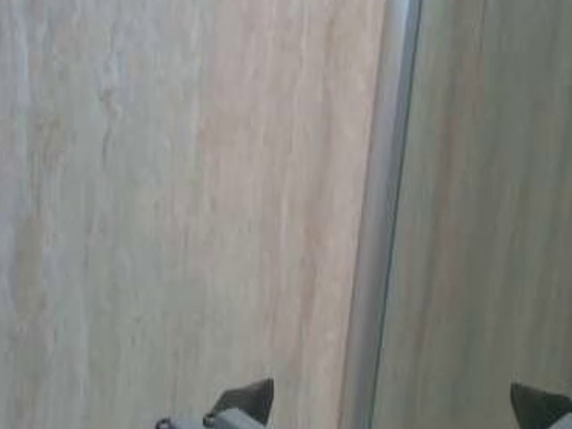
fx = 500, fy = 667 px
**How far back from the lens is the spot at pixel x=305, y=114? [centimeters]**
about 63.5 centimeters

**Range to the spot at pixel x=569, y=0? [centimeters]**
about 50.9 centimeters

**the depth at the spot at pixel x=466, y=200? [centimeters]**
about 60.3 centimeters

**Looking at this photo, what's the depth of the spot at pixel x=557, y=66? [centimeters]**
about 51.6 centimeters

**Next, the distance between the spot at pixel x=466, y=200 and the spot at pixel x=159, y=388. [centimeters]**
about 39.9 centimeters

**Order the spot at pixel x=560, y=189 and the spot at pixel x=369, y=86 by distance to the camera: which is closest?**
the spot at pixel x=560, y=189

**At what distance from the camera does the spot at pixel x=159, y=388 appear? [centimeters]**
about 58.9 centimeters

**Determine the distance from the spot at pixel x=560, y=189 to the spot at pixel x=305, y=114. [centimeters]**
about 30.9 centimeters

